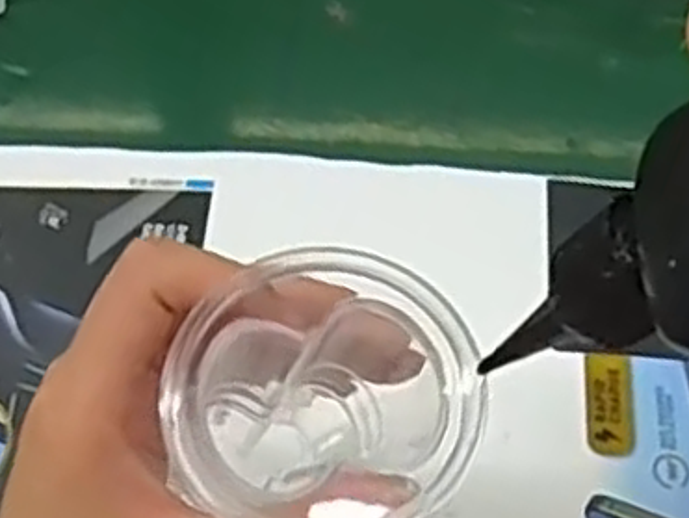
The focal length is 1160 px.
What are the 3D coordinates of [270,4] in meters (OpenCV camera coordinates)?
(-0.060, -0.206, 0.930)

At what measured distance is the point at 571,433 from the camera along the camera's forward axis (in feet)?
1.405

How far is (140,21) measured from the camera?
2.986ft

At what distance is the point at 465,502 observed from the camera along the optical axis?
1.362 ft

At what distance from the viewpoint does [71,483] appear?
270 mm

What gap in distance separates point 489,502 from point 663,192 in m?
0.222

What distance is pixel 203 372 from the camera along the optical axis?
259 mm

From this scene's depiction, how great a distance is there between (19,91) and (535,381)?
0.584 m

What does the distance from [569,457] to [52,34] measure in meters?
0.600

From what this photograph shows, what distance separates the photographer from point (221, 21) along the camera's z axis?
0.934 metres

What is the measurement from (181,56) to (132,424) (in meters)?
0.707

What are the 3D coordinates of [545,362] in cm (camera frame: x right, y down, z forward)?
(7.6, 3.9, 44.1)

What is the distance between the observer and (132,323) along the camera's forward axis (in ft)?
0.874

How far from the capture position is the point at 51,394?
271 millimetres

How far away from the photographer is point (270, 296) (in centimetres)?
27.6

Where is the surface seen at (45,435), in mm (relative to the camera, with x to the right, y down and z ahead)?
(-68, 40, 269)
